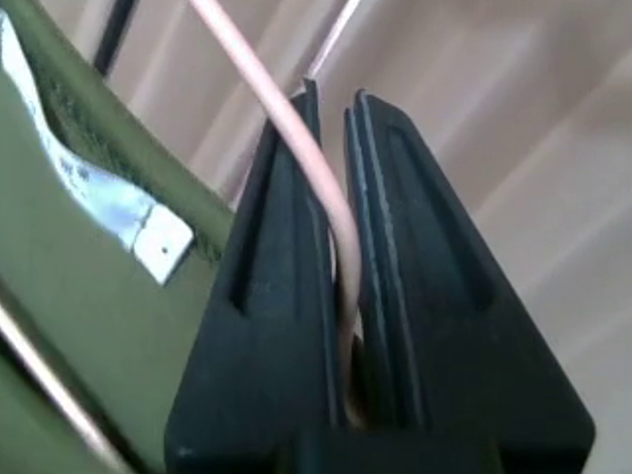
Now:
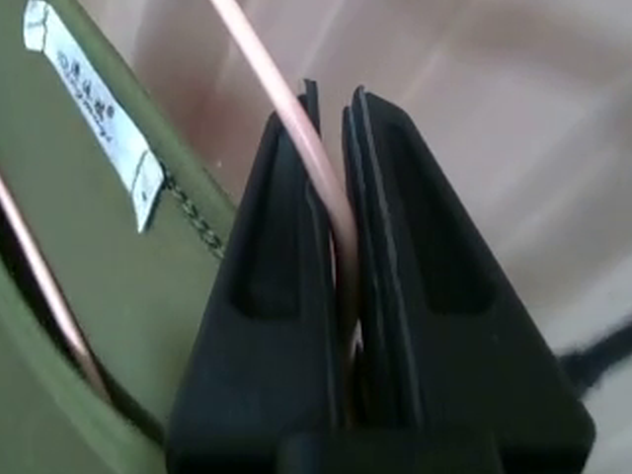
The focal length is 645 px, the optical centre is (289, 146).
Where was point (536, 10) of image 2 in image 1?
out of view
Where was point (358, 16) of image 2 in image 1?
out of view
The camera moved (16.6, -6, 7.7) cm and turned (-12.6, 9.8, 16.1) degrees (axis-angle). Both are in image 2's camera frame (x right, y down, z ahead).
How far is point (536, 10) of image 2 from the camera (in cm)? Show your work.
Same point in image 1: out of view, so can't triangulate
Depth by eye ≈ 49.8 cm
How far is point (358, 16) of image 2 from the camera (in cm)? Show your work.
Same point in image 1: out of view, so can't triangulate
Depth by eye ≈ 54.9 cm
